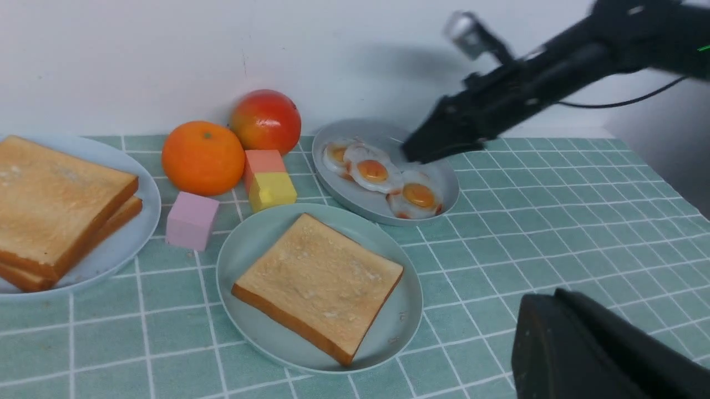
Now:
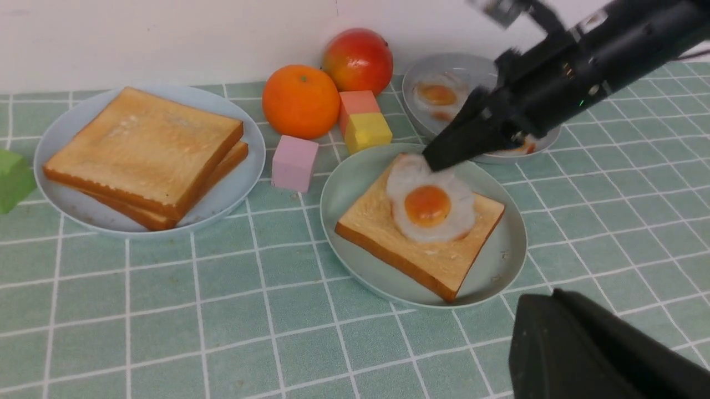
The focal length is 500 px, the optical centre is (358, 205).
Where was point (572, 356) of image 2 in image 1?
on the gripper
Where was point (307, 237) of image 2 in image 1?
[200, 299]
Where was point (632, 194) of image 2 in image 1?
[520, 258]
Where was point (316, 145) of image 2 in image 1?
[216, 202]
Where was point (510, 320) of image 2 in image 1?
[404, 383]
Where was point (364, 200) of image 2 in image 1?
[263, 261]
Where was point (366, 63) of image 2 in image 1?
[274, 123]
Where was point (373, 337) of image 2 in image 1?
out of view
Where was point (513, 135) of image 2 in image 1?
moved
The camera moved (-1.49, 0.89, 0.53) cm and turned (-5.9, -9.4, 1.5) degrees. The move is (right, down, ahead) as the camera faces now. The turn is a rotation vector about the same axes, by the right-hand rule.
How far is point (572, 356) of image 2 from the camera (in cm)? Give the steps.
Same point in image 1: it moves with the camera, so can't triangulate
Depth ≈ 8.5 cm
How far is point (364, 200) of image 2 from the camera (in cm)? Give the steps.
Same point in image 1: (263, 261)
Lens distortion: small
Without the rotation = (263, 261) rotated by (5.9, 9.4, -1.5) degrees = (347, 210)
Shift in x = 347 − 364 = -17 px
Pixels from centre = 347 − 358 = -11 px
Depth = (focal length × move right − pixels from centre × move ahead) / shift = (500 × (-1.49) − (-11) × 0.53) / (-17) = (-745 − (-5.83)) / (-17) = -739.17 / (-17) = 43.5 cm
